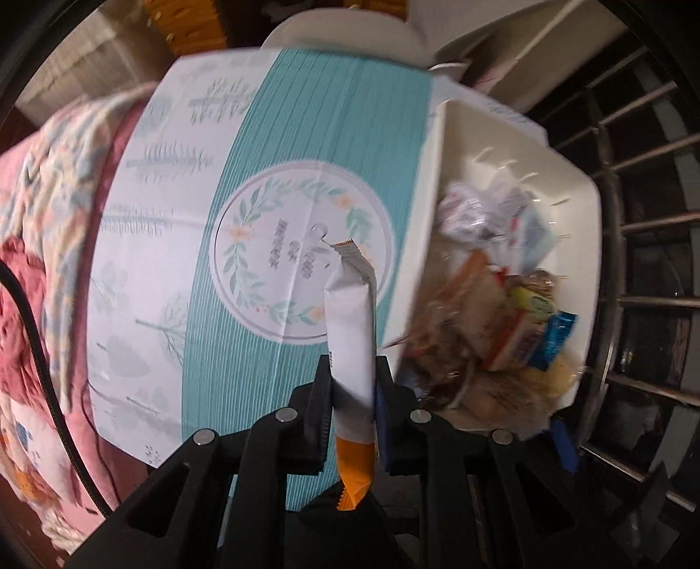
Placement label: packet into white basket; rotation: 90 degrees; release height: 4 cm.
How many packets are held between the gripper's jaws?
There is one packet held between the gripper's jaws.

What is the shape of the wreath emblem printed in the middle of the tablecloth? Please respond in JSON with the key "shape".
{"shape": "circle"}

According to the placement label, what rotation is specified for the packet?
The specified rotation is 90 degrees.

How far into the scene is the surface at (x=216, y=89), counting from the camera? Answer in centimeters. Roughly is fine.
26cm

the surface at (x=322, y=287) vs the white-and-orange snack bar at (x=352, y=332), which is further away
the surface at (x=322, y=287)

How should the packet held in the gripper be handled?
Grip gently; avoid crushing it.

